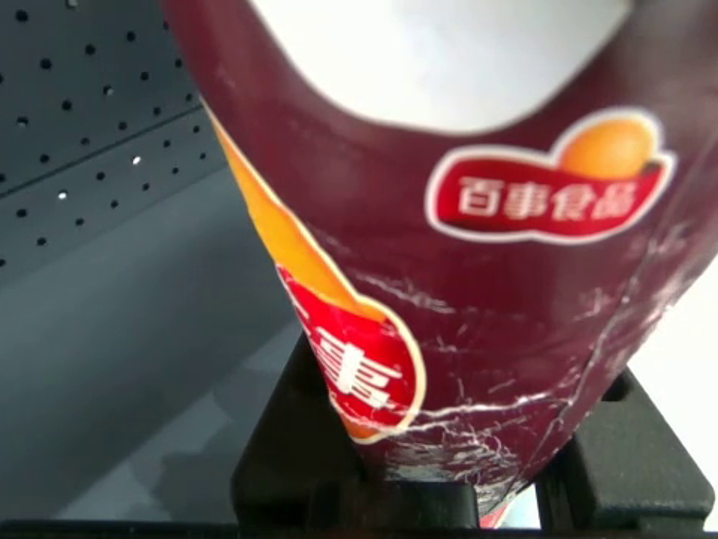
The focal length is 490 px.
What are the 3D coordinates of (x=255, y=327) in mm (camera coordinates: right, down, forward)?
(-62, 35, 307)

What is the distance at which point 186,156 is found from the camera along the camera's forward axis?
14.85 inches

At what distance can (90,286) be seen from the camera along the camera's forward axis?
1.054ft

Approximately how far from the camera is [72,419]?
0.262 meters

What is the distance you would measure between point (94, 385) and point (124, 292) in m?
0.065

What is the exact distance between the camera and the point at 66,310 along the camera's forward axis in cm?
30.7

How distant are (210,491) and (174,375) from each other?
7.0 centimetres

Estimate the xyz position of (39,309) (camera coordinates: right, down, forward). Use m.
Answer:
(-0.188, 0.024, 0.307)

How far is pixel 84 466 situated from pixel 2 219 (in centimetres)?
15.5

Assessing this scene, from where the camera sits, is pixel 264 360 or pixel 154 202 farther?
pixel 154 202

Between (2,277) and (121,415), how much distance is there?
4.99 inches

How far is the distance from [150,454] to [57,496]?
4.1cm

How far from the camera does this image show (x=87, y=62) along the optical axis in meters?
0.294

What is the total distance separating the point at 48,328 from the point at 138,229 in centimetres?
9.0

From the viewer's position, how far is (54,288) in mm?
319

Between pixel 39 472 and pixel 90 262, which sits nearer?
pixel 39 472

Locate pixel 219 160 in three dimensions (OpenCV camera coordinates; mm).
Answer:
(-109, -86, 402)

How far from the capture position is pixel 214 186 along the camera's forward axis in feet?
1.290

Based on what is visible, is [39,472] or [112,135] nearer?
[39,472]

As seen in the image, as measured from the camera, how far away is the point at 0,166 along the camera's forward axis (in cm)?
29.0

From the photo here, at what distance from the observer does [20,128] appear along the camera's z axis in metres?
0.287
